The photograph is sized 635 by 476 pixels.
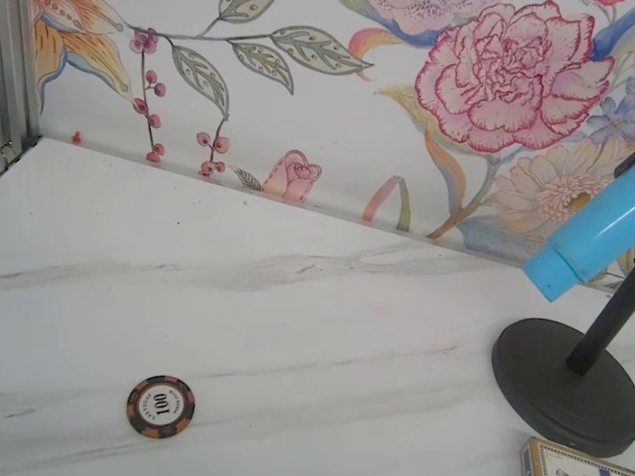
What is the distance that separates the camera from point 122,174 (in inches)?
19.41

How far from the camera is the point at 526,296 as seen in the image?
0.495 m

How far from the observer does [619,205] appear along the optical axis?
0.938 feet

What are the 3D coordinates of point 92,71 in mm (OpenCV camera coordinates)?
(-217, -150, 509)

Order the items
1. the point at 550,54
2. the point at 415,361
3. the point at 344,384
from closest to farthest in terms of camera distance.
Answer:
the point at 344,384 → the point at 415,361 → the point at 550,54

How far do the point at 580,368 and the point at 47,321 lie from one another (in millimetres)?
382

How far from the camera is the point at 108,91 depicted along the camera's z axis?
0.518m

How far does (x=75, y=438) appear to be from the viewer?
0.300 metres

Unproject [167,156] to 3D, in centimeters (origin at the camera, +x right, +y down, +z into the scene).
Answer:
(-15.6, -8.0, 54.8)

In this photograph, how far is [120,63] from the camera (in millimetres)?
502

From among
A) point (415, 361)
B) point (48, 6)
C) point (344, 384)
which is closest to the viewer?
point (344, 384)

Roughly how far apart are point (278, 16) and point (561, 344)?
347mm

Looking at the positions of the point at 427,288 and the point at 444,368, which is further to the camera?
the point at 427,288

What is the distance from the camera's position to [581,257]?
0.292 metres

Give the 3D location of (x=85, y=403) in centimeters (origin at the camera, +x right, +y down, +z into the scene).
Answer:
(-13.8, 9.2, 31.8)

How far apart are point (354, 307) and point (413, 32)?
0.737ft

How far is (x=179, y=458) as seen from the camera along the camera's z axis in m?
0.306

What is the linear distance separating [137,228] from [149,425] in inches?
6.91

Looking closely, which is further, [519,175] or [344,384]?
[519,175]

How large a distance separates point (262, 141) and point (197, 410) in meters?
0.273

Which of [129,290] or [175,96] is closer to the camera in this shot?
[129,290]

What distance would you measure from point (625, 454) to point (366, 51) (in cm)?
35.7

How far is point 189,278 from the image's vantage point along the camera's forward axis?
0.413 metres
